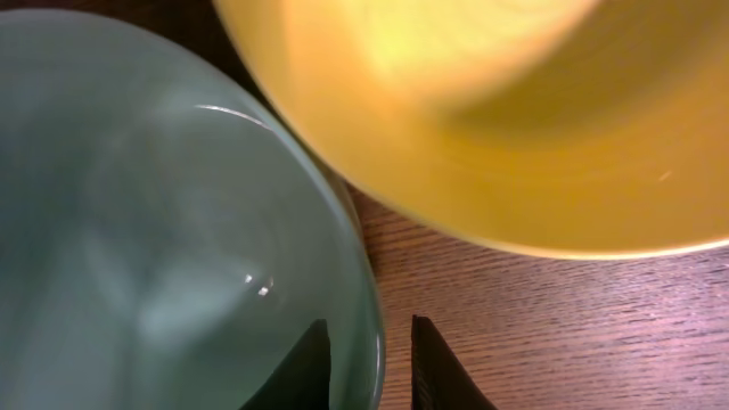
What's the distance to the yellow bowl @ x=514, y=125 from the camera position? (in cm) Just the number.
9.6
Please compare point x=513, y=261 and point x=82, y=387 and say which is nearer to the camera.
point x=513, y=261
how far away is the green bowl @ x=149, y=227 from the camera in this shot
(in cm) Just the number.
12.6
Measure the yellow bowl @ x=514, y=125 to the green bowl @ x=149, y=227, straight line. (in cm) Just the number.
12.0
